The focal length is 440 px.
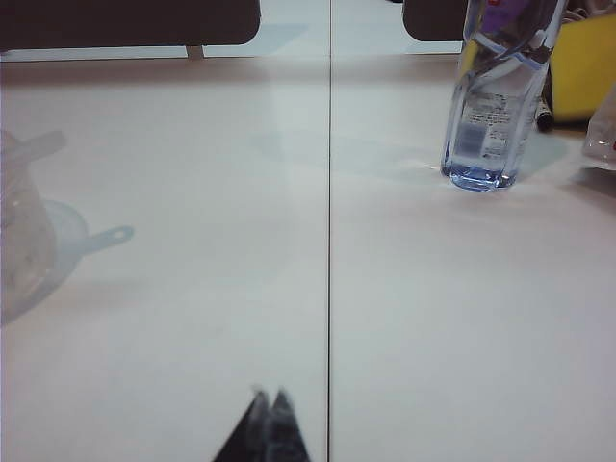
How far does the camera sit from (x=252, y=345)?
0.804 feet

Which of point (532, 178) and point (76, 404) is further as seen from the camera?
point (532, 178)

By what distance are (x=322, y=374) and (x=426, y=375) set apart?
0.177ft

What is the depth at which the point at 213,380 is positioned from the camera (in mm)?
228

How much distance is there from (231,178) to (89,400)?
215 mm

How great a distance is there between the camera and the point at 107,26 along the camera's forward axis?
619mm

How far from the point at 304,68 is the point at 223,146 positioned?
0.777 feet

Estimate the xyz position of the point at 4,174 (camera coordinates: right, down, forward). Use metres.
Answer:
(-0.186, -0.033, 0.264)

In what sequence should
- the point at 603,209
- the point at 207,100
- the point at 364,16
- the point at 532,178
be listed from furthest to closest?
the point at 364,16, the point at 207,100, the point at 532,178, the point at 603,209

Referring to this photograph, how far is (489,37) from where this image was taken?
0.306 metres

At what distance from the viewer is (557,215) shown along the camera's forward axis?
332 millimetres

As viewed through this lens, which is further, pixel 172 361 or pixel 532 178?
pixel 532 178

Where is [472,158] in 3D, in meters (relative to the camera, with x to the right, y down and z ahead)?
(0.129, -0.058, 0.356)

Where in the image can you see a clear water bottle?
(496, 96)

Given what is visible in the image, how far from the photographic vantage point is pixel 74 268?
29.9 cm

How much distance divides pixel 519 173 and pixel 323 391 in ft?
0.879

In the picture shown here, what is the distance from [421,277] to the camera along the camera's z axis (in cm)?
28.3

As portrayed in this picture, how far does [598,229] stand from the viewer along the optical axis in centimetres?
31.8
